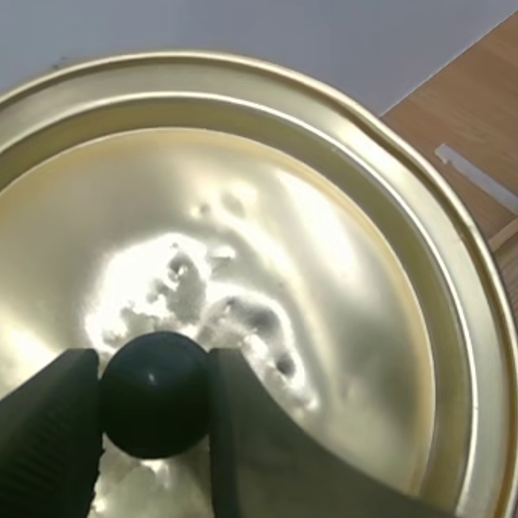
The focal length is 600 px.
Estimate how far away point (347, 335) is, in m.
0.152
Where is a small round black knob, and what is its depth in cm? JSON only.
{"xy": [153, 382], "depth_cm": 12.0}
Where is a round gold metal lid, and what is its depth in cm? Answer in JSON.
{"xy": [208, 196], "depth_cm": 16.2}
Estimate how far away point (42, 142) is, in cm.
16.3
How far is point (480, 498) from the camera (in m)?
0.135
